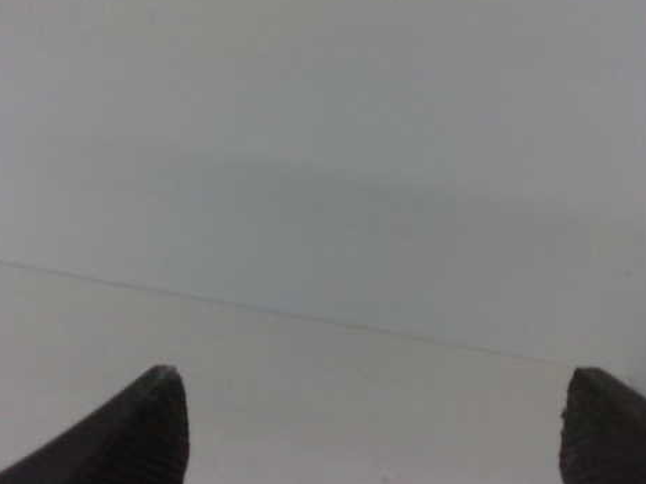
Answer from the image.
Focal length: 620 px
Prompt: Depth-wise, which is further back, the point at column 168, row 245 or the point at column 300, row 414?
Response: The point at column 168, row 245

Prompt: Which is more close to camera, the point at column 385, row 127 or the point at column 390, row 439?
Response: The point at column 390, row 439

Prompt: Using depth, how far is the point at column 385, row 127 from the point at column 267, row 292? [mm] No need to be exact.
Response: Approx. 220 millimeters

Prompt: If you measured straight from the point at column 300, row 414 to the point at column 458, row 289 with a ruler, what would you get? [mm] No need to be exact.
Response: Approx. 221 millimeters

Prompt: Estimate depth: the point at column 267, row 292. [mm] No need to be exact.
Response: Approx. 683 millimeters

